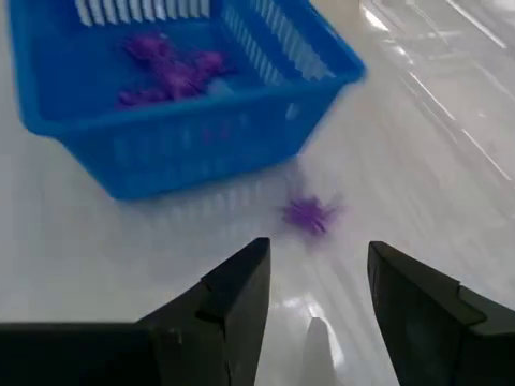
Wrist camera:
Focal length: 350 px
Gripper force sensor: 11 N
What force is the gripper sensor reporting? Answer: The gripper force sensor reports 11 N.
How much further along its pointing direction must the tool tip go to reach the level of the purple trinket @ (x=312, y=212) (inches)? A rough figure will do. Answer: Around 2 inches
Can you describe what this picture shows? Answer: A dark two-fingered gripper is over a pale, shiny surface with a small spiky purple object on it, near a blue plastic basket holding more purple items and a clear plastic item at the upper right.
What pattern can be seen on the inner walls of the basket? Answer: The inner walls have rows of narrow slots.
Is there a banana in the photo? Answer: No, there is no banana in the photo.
